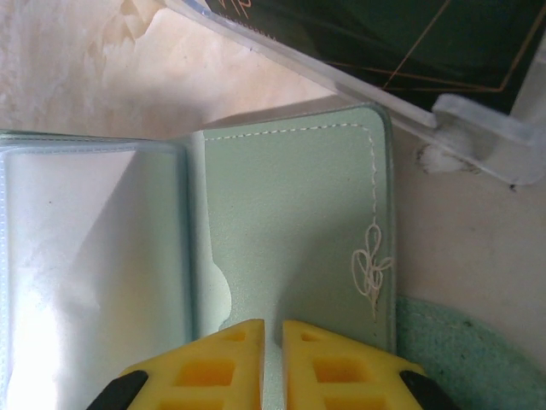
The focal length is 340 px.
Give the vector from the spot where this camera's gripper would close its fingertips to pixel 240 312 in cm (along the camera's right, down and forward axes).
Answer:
(-1.1, -0.3, 1.1)

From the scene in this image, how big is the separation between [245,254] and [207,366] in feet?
0.117

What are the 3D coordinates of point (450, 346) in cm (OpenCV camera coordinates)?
(3.7, 2.9, 7.0)

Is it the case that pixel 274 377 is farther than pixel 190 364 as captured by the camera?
Yes

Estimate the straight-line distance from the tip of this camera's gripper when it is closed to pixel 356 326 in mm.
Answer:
26

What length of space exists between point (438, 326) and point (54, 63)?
9.37 inches

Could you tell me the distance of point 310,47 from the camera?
0.070 m

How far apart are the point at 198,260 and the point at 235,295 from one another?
0.80 inches

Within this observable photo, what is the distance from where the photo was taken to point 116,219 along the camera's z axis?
10.0cm

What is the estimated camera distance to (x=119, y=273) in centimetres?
10.1

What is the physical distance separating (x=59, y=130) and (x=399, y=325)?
8.50 inches

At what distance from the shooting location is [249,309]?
0.101 m

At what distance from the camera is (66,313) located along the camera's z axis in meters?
0.094

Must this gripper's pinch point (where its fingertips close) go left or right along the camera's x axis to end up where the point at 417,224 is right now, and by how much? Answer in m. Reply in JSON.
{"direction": "right", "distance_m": 0.031}

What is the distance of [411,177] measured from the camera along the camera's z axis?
73 mm

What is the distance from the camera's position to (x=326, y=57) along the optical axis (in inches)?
2.67

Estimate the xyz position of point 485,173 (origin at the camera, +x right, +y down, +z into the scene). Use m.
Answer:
(0.041, -0.007, 0.064)

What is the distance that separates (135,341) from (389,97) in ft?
0.323

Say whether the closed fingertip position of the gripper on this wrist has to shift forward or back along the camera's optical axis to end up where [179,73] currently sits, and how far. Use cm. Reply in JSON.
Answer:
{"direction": "forward", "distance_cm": 2.9}

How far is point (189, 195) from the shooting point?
0.117m

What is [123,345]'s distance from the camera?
0.102 metres

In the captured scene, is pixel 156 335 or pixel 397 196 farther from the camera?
pixel 156 335

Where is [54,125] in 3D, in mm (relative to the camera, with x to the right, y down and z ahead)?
(-136, -52, 206)

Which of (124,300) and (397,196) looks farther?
(124,300)
